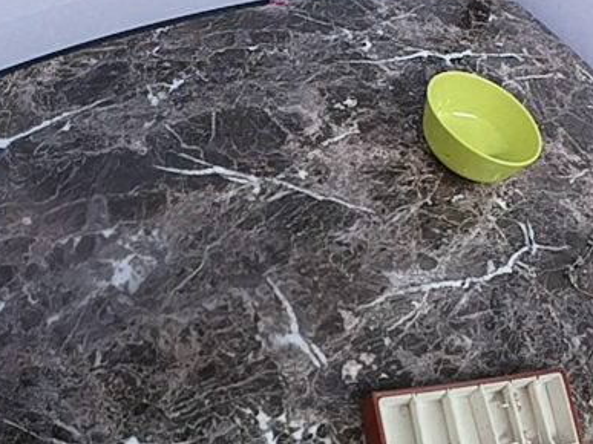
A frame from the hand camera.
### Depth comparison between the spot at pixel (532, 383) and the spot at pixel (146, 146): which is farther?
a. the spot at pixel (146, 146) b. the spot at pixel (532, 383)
a

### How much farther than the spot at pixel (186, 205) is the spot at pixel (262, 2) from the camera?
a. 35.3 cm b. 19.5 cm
b

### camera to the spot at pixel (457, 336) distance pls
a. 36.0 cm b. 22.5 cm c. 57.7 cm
a

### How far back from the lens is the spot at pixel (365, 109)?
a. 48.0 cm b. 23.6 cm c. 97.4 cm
a

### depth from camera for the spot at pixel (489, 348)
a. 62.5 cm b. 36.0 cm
b

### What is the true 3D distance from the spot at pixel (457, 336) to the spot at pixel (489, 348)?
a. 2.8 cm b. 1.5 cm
a

